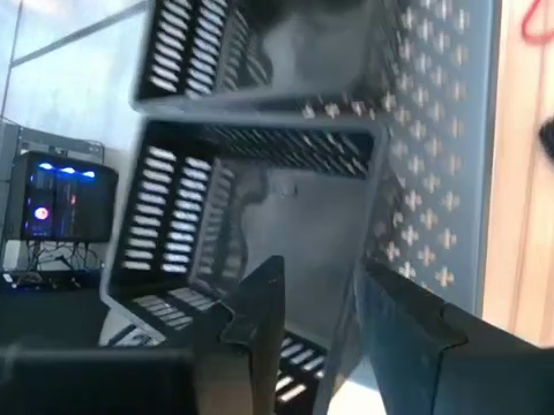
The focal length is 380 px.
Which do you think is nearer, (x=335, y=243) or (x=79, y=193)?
(x=335, y=243)

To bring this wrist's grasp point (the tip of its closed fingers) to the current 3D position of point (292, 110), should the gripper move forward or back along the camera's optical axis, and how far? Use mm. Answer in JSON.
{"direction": "forward", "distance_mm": 48}

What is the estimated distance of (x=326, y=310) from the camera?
18.2cm

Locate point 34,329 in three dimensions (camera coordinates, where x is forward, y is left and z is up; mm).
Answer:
(1794, 1156, -581)

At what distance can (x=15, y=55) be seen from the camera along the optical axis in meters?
3.741

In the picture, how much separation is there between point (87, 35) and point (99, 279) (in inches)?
76.77

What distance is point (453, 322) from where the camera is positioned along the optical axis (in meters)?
0.065

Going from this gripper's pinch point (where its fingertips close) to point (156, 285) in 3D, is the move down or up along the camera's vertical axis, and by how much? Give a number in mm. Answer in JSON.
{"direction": "down", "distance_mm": 29}

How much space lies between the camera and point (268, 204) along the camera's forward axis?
0.215 m

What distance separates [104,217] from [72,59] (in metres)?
1.635

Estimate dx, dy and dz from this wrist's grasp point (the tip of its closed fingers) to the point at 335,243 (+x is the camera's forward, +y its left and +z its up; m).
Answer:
(0.075, -0.015, 0.002)

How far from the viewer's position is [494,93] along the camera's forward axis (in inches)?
6.14

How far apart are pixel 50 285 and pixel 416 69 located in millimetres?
2164

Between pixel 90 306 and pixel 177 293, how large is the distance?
2.016 m

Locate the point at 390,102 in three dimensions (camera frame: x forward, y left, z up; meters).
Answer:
(0.175, -0.054, 0.050)

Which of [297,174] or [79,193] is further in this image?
[79,193]

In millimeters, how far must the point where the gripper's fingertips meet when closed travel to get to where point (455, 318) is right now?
47

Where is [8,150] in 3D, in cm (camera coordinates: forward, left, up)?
(200.8, 142.0, 30.2)

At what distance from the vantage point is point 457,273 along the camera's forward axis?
14.8cm

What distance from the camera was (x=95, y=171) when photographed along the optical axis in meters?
2.174

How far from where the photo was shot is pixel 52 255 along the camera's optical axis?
83.33 inches

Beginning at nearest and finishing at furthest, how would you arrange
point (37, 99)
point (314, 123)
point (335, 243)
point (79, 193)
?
point (314, 123), point (335, 243), point (79, 193), point (37, 99)

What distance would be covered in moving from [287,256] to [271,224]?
0.022m

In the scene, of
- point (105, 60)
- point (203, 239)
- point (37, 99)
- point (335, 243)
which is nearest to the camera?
point (335, 243)

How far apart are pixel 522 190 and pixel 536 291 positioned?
69mm

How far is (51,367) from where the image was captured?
35 mm
